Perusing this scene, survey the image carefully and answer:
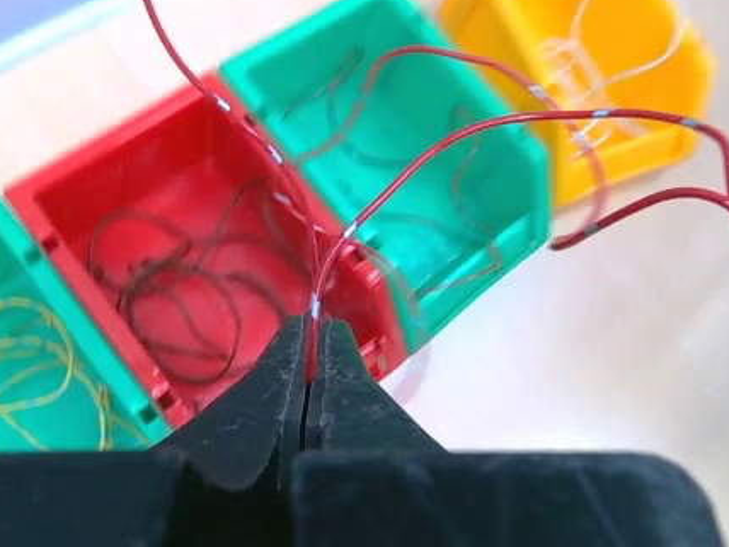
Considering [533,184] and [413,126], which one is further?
[413,126]

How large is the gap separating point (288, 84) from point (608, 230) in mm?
236

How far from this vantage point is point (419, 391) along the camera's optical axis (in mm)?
396

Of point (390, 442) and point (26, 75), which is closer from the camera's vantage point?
point (390, 442)

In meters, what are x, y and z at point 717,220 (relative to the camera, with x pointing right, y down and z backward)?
(0.251, -0.038, -0.478)

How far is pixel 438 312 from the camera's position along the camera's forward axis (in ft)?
1.220

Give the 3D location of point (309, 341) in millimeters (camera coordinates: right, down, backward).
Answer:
(-10, 13, -125)

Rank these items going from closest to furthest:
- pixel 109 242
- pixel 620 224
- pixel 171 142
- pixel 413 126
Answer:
pixel 171 142
pixel 109 242
pixel 413 126
pixel 620 224

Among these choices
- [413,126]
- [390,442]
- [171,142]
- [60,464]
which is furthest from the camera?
[413,126]

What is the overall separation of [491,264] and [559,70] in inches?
7.19

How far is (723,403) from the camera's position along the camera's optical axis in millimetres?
437

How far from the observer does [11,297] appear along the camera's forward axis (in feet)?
1.162

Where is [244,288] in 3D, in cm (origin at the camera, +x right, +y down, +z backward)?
(-7.0, 0.9, -38.6)

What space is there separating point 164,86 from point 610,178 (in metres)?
0.291

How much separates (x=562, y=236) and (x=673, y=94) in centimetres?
11.4

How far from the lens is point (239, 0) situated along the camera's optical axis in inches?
17.51

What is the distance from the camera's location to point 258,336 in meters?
0.379

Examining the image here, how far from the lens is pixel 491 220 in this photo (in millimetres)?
419

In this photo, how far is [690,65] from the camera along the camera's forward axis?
41.7cm

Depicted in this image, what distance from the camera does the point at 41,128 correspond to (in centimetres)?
38.9

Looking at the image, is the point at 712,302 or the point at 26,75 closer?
the point at 26,75

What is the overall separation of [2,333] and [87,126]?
0.434 feet

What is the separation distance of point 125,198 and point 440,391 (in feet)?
0.699
